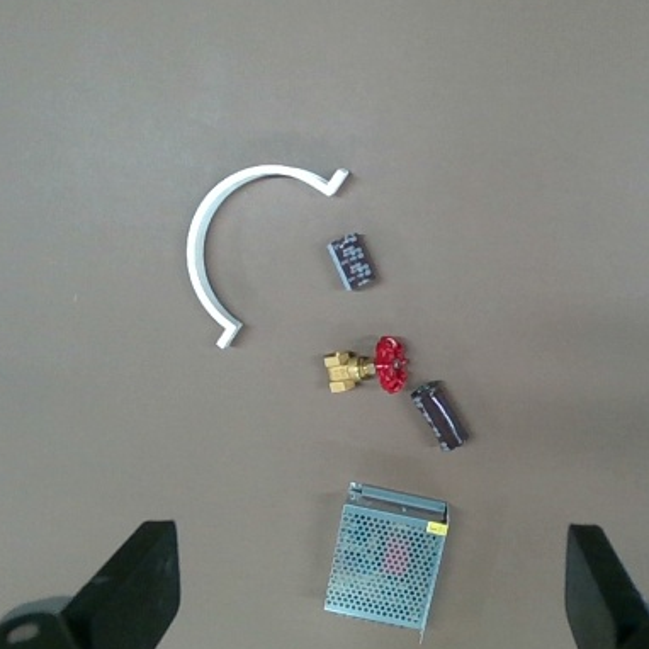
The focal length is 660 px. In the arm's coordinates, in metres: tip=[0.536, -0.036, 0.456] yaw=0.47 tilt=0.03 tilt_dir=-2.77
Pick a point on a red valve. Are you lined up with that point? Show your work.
Red valve: at (391, 362)
Going straight down, the gripper lands at: (416, 335)
Error right in the picture ≈ -0.021 m
Error up in the picture ≈ -0.020 m
Picture right, in the arm's axes = (cos(yaw), sin(yaw)) = (cos(0.47), sin(0.47)) = (0.892, 0.453)
Picture up, in the arm's axes = (-sin(yaw), cos(yaw)) = (-0.453, 0.892)
Move = error right * picture right + error up * picture up = -0.021 * (0.892, 0.453) + (-0.020) * (-0.453, 0.892) = (-0.010, -0.027) m
Goal = tip + move = (0.536, -0.036) + (-0.010, -0.027) = (0.526, -0.063) m
Length of the move = sqrt((-0.010)^2 + (-0.027)^2) = 0.029 m
Lined up (within 0.02 m)? 0.029 >= 0.02, so no
